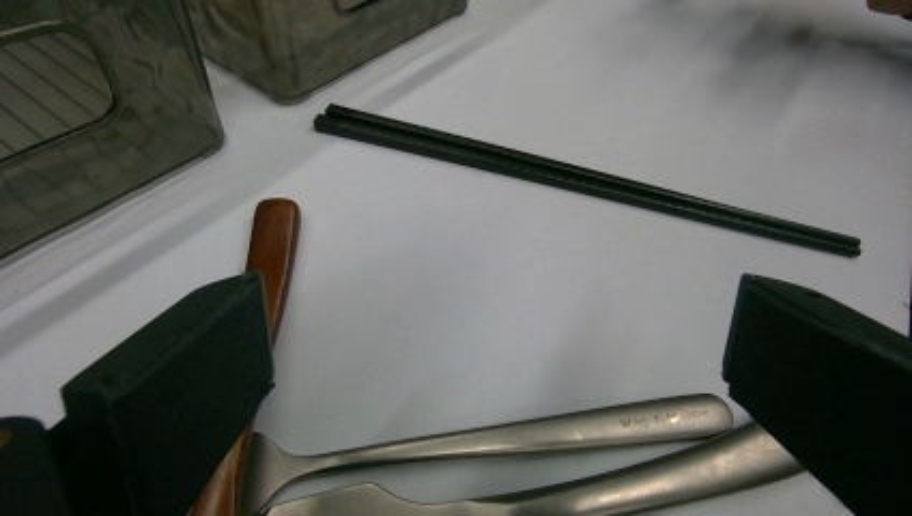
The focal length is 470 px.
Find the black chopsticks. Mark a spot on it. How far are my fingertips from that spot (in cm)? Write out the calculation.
Where the fingertips would meet: at (495, 289), depth ≈ 11.4 cm
Black chopsticks: at (586, 177), depth ≈ 21.1 cm
Ahead = object depth − fingertip depth = 21.1 − 11.4 = 9.7 cm
Right of the fingertips ≈ 4.9 cm
Down from the fingertips ≈ -4.4 cm
Total distance = √(ahead² + right² + down²) = √(9.7² + 4.9² + (-4.4)²) = 11.7 cm
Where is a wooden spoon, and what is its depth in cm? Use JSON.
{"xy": [272, 241], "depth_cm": 16.5}
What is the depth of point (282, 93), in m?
0.213
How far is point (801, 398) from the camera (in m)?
0.072
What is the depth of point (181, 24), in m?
0.155
